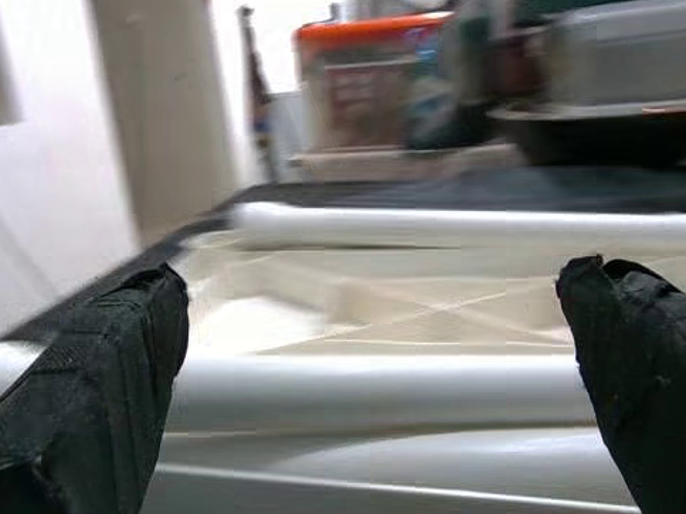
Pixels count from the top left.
Tell me the distance from the camera to the spot at pixel <131, 453>. I need it in centimeters. Roughly is fine. Leave out the unit.
Answer: 8
Tell me the distance from the camera to the spot at pixel <578, 282>. I need it in centimeters. Roughly is fine. Leave out the unit.
Answer: 10
Tell me the distance from the camera to the spot at pixel <172, 282>. I need it in centimeters. Roughly is fine. Leave out the unit.
Answer: 10
Tell me the distance from the camera to the spot at pixel <87, 392>. I need it in centimeters. Roughly is fine. Leave out the unit.
Answer: 7
Tell me the distance from the camera to the spot at pixel <75, 453>. I need it in centimeters. Roughly is fine. Leave out the unit.
Answer: 6
Tell me the distance from the camera to the spot at pixel <601, 336>. I need it in centimeters. Roughly is fine. Leave out the unit.
Answer: 9
